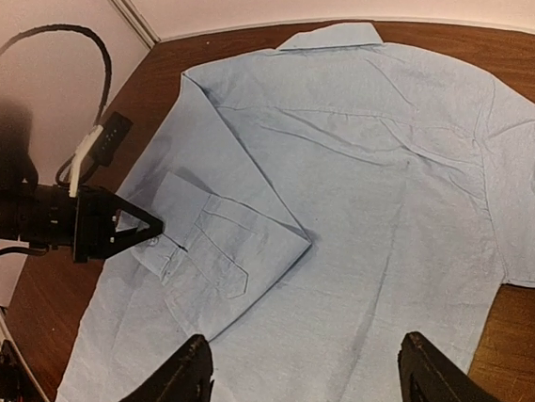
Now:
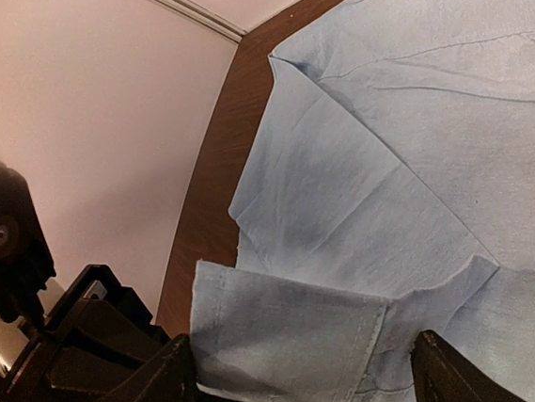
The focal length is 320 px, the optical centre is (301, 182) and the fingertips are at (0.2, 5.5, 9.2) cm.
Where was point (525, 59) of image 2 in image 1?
[373, 134]
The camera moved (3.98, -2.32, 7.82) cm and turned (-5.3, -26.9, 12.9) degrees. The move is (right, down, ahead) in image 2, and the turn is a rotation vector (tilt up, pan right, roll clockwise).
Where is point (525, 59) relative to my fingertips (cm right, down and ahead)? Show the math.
In image 1: (373, 134)
Lens distortion: too large to triangulate
Depth by eye ≈ 16.6 cm
Right of the camera ≈ 15.0 cm
Down from the camera ≈ -8.2 cm
Offset = (right, down, depth) - fingertips = (15.0, -8.2, 16.6) - (0.2, 5.5, 9.2) = (14.8, -13.7, 7.4) cm
Between the fingers? no
